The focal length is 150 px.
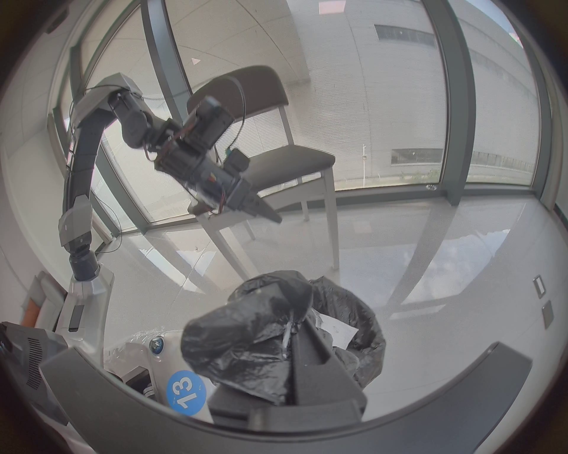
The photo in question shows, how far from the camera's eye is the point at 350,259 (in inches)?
23.77

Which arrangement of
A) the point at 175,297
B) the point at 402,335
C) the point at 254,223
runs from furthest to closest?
the point at 254,223
the point at 175,297
the point at 402,335

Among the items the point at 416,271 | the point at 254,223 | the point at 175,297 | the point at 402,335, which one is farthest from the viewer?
the point at 254,223

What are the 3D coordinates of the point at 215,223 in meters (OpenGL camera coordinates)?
(-0.173, 0.010, -0.372)

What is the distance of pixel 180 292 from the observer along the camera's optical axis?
71.0cm

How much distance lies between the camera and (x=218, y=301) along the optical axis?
2.032 feet

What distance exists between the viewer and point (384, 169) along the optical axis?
2.493 ft

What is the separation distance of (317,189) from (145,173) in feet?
5.306

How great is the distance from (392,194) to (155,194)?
6.474 ft

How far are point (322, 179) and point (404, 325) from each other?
510mm

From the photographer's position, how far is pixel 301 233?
2.673 ft

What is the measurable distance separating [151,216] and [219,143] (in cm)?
135.0

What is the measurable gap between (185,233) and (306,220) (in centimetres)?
104.4

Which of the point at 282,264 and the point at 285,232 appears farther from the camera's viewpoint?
the point at 285,232

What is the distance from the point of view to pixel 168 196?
122.9 cm

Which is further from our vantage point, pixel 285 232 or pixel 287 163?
pixel 285 232

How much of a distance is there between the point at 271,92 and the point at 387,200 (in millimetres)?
813

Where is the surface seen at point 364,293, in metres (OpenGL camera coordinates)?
(0.288, -0.233, -0.477)

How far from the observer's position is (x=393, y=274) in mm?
488

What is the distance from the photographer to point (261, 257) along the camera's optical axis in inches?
30.00

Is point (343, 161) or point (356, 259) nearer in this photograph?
point (356, 259)

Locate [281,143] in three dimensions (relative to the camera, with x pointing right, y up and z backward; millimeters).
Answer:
(-9, 474, -799)

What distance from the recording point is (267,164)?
431mm
